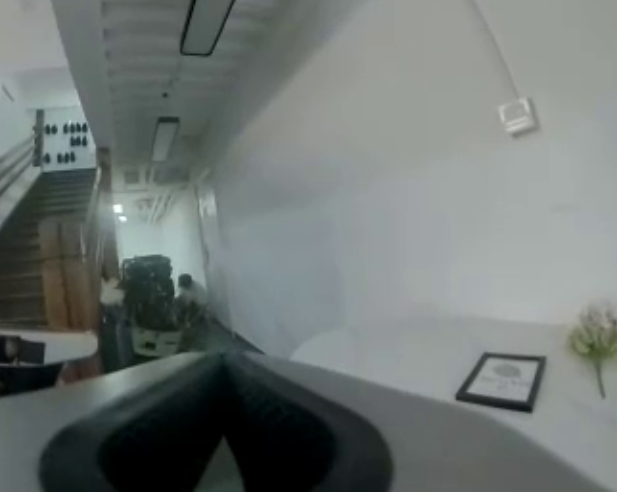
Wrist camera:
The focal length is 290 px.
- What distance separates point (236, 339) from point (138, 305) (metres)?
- ~1.28 m
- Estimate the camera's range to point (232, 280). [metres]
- ~3.20 m
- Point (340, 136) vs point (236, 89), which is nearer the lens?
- point (340, 136)
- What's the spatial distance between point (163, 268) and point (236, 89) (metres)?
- ~2.42 m
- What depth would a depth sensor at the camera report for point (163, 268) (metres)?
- ~3.41 m
